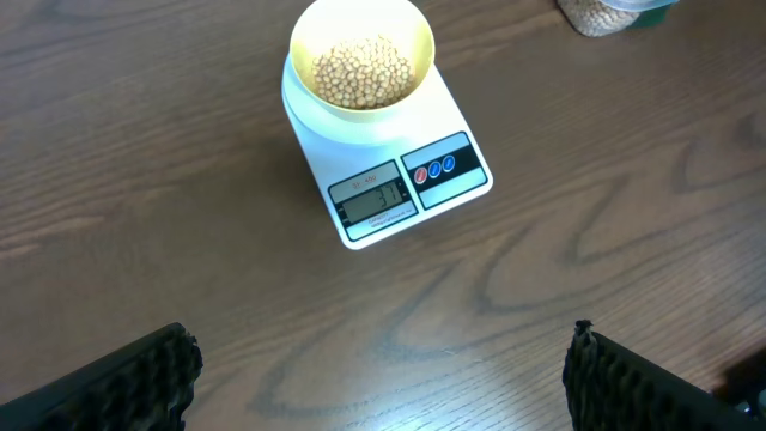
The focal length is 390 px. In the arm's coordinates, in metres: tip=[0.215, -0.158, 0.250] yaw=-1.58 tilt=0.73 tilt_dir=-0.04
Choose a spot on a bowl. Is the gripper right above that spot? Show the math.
Bowl: at (336, 22)
Where the gripper would land: (376, 334)
Offset right in the image ≈ -0.039 m
Offset up in the image ≈ 0.266 m
Image right, in the arm's axes = (cos(yaw), sin(yaw)) = (cos(-1.58), sin(-1.58)) = (-0.009, -1.000)
Image up, in the arm's axes = (-sin(yaw), cos(yaw)) = (1.000, -0.009)
Move = offset right × image right + offset up × image up = -0.039 × (-0.009, -1.000) + 0.266 × (1.000, -0.009) = (0.266, 0.037) m
New position = tip + move = (0.215, -0.158) + (0.266, 0.037) = (0.481, -0.121) m
Distance to move = √(0.266² + 0.037²) = 0.269 m
Lined up (within 0.02 m)? 0.269 ≥ 0.02, so no
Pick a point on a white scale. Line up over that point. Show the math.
White scale: at (400, 169)
Where the gripper would land: (376, 334)
Offset right in the image ≈ 0.020 m
Offset up in the image ≈ 0.145 m
Image right, in the arm's axes = (cos(yaw), sin(yaw)) = (cos(-1.58), sin(-1.58)) = (-0.009, -1.000)
Image up, in the arm's axes = (-sin(yaw), cos(yaw)) = (1.000, -0.009)
Move = offset right × image right + offset up × image up = 0.020 × (-0.009, -1.000) + 0.145 × (1.000, -0.009) = (0.145, -0.021) m
New position = tip + move = (0.215, -0.158) + (0.145, -0.021) = (0.360, -0.179) m
Distance to move = √(0.145² + (-0.021)²) = 0.147 m
Already lined up (within 0.02 m)? 0.147 ≥ 0.02, so no
